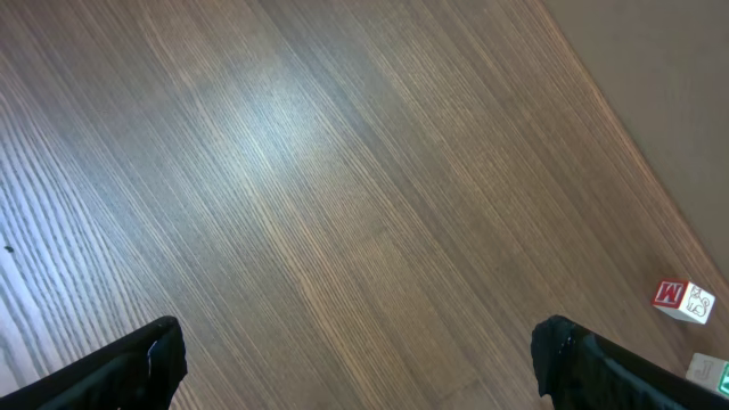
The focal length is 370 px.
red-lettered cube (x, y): (684, 298)
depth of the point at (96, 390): 65 millimeters
